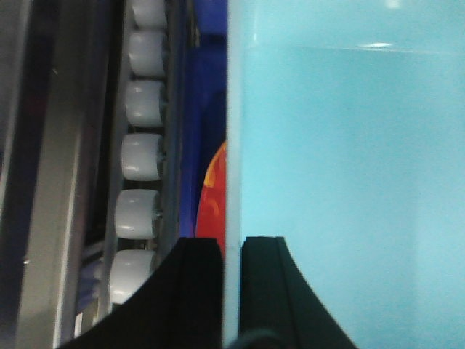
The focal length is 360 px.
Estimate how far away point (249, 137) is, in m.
0.192
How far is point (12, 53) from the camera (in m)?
0.229
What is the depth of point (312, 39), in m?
0.195
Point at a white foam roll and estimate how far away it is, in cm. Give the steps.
Position in the image: (141, 149)
Opposite edges: (142, 133), (142, 180)
Span in pixels = 180 − 133 = 47 px
Real span ≈ 3.2 cm
Distance from the camera = focal length × real span / span in pixels = 360 × 3.2 / 47 = 24.5 cm
